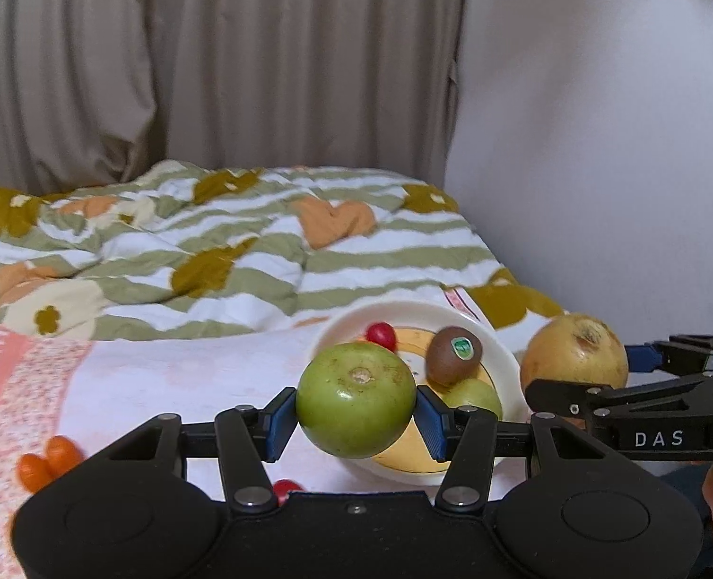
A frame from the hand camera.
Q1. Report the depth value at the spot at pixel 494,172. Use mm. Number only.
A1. 1041

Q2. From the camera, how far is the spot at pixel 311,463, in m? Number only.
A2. 0.251

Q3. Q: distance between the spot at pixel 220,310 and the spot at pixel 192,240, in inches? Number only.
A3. 12.6

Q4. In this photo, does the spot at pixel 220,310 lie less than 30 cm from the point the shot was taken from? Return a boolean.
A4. false

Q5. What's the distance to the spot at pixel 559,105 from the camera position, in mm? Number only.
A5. 714

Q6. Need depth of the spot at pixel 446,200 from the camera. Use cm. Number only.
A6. 110.7

